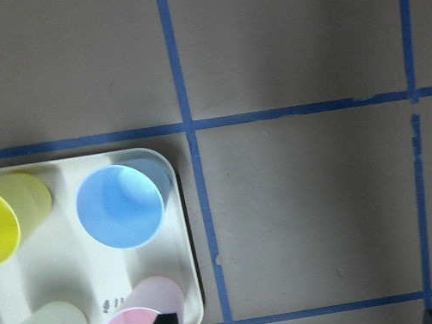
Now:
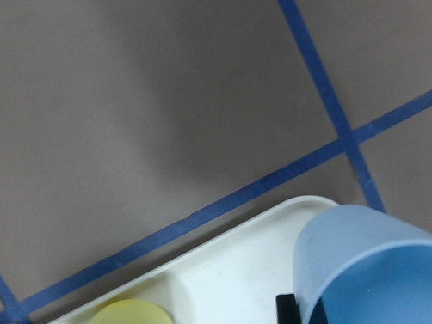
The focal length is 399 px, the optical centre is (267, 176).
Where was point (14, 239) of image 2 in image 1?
[29, 114]
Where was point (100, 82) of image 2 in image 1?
[102, 29]
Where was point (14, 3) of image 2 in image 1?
out of view
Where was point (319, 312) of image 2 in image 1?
on the gripper
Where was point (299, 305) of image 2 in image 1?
on the gripper
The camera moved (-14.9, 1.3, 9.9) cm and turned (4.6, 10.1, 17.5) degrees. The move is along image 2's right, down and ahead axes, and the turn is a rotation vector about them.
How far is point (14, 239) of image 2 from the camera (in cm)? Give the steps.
Match in image 1: (29, 114)
Lens distortion: small
With the camera's turn undone = (29, 114) rotated by (-4.6, -10.1, -17.5) degrees = (-81, 236)
Disparity in x = -81 - 14 = -95 px
Pixels from centre = -81 - 267 = -348 px
Depth = (focal length × move right - pixels from centre × move ahead) / disparity = (399 × (-14.9) - (-348) × 9.9) / (-95) = (-5945.1 - (-3445.2)) / (-95) = -2499.9 / (-95) = 26.3 cm
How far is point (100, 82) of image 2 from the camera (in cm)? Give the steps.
Match in image 1: (102, 29)
Lens distortion: small
With the camera's turn undone = (102, 29) rotated by (-4.6, -10.1, -17.5) degrees = (-18, 122)
Disparity in x = -18 - 100 = -118 px
Pixels from centre = -18 - 267 = -285 px
Depth = (focal length × move right - pixels from centre × move ahead) / disparity = (399 × (-14.9) - (-285) × 9.9) / (-118) = (-5945.1 - (-2821.5)) / (-118) = -3123.6 / (-118) = 26.5 cm
